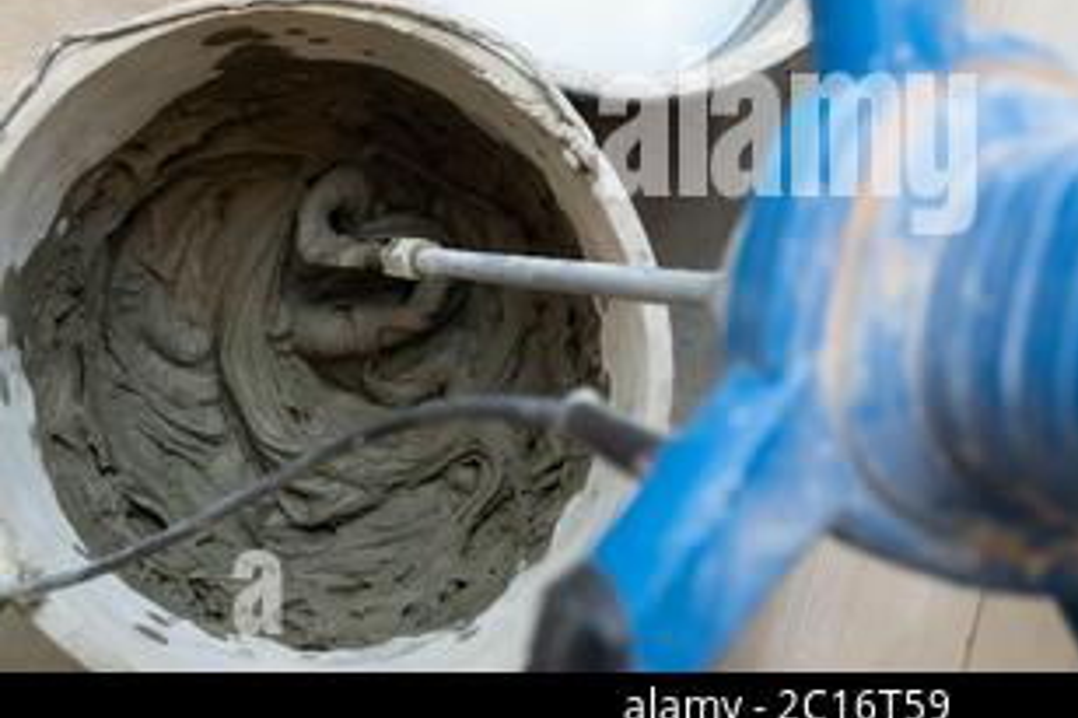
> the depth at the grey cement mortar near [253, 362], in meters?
The depth is 1.386 m.
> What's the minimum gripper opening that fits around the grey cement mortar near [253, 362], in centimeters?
Maybe 26.9 cm.
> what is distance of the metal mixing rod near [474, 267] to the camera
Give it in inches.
It's roughly 47.8 in from the lens.
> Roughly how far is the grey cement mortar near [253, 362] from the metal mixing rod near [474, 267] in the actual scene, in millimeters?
Roughly 217 mm.
